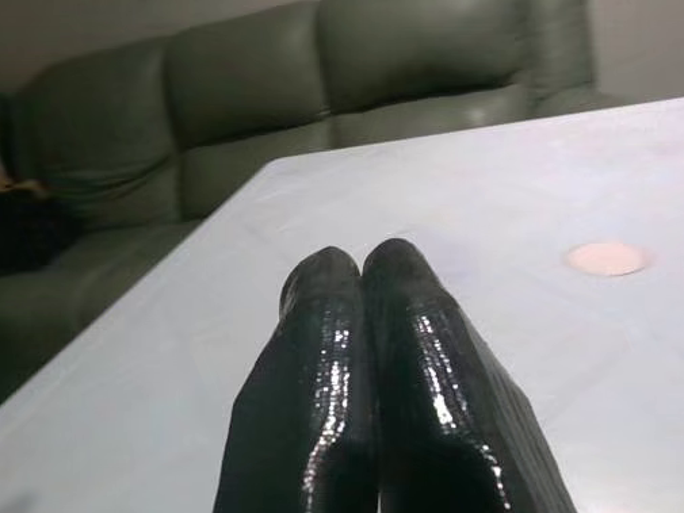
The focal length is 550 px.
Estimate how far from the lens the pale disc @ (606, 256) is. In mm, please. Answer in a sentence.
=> Measured from the camera, the pale disc @ (606, 256) is 376 millimetres away.
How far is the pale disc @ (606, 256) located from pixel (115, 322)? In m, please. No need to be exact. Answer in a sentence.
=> The 3D distance between the pale disc @ (606, 256) and pixel (115, 322) comes to 0.36 metres.
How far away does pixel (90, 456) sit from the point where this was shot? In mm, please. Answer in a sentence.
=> The distance from the camera to pixel (90, 456) is 290 millimetres.
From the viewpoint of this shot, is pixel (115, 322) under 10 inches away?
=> No
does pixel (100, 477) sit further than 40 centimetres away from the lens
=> No
